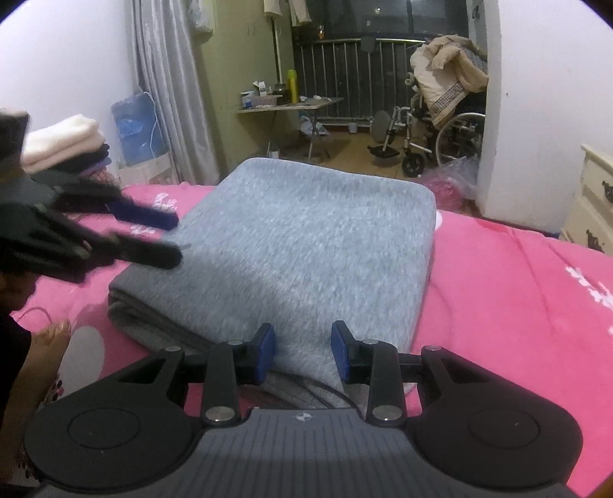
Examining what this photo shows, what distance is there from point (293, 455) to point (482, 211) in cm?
138.8

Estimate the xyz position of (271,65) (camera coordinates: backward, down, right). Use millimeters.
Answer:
(-1817, -1543, -248)

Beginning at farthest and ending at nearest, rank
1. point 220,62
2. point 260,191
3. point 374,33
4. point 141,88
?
1. point 374,33
2. point 220,62
3. point 141,88
4. point 260,191

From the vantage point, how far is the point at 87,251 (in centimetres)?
12.1

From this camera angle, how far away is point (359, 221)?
0.731 feet

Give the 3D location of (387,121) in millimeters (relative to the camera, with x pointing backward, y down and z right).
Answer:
(-1567, -893, 515)

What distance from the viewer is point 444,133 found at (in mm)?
1346

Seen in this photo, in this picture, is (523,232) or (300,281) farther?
(523,232)

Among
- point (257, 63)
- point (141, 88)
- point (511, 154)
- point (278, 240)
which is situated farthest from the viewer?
point (257, 63)

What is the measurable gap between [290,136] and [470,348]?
2.425 meters

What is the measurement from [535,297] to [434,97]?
4.291ft

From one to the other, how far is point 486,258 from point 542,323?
0.092 metres

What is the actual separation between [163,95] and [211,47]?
1.578ft

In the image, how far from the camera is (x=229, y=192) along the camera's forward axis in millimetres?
273

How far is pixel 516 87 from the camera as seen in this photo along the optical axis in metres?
0.719

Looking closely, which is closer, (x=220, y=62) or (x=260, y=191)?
(x=260, y=191)

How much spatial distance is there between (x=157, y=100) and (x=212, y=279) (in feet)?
4.977

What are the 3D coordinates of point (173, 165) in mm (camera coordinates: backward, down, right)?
(-1442, -572, -739)

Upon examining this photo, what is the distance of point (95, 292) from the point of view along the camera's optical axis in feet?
0.875

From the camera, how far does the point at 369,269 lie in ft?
0.612

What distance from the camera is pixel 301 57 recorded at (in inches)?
88.95

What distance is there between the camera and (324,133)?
2.362 metres

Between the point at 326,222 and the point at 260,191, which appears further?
the point at 260,191
